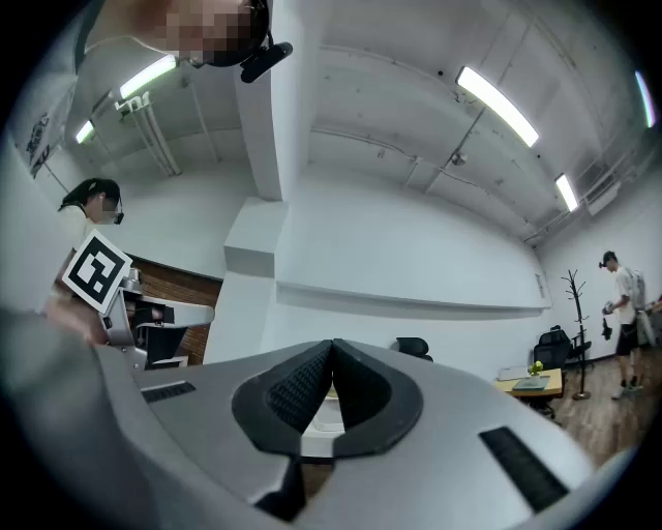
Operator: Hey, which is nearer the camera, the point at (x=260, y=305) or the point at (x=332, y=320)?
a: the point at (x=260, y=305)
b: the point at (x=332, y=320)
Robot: a
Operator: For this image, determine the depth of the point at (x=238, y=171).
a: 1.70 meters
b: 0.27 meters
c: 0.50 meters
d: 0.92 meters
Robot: a
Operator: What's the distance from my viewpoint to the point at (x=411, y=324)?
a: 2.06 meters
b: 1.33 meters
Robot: b
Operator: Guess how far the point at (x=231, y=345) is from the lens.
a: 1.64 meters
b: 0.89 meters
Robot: b
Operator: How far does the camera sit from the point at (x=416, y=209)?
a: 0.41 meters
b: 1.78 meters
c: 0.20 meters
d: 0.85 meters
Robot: b
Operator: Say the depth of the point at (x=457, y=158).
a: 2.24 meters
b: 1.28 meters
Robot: b
